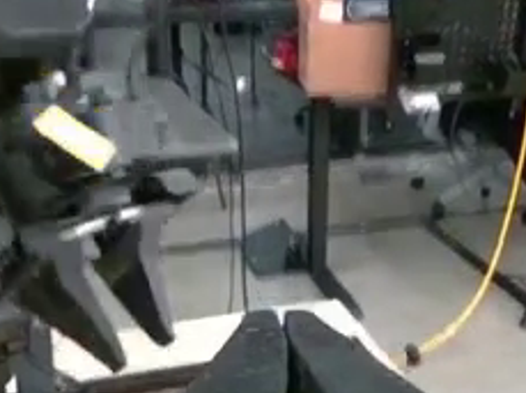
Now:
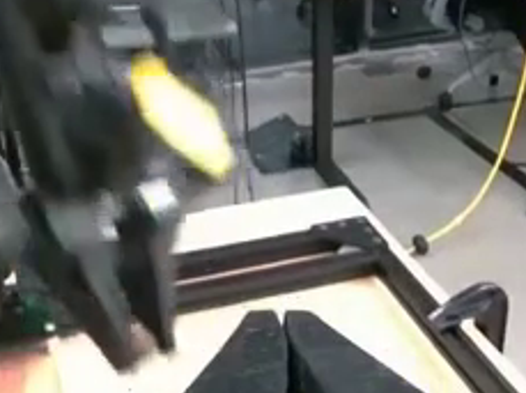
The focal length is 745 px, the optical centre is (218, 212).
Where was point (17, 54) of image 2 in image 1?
moved
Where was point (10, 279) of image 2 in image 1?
[10, 385]
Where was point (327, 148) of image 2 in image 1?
[322, 255]
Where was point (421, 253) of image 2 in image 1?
[413, 363]
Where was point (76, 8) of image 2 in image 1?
moved
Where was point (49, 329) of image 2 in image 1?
out of view
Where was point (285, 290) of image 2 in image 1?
out of view
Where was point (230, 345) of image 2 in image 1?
on the gripper
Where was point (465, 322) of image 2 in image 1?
out of view
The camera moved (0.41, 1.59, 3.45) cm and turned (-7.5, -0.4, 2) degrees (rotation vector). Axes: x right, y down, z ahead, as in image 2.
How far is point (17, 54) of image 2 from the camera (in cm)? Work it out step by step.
Match in image 1: it moved, so can't triangulate
Estimated depth ≈ 33.3 cm
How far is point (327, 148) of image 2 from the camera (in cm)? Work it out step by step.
Match in image 1: (322, 255)
Lens distortion: small
Without the rotation = (322, 255) rotated by (7.5, 0.4, -2) degrees = (327, 154)
Disparity in y = 154 - 148 = 6 px, too small to triangulate
Estimated depth ≈ 282.9 cm
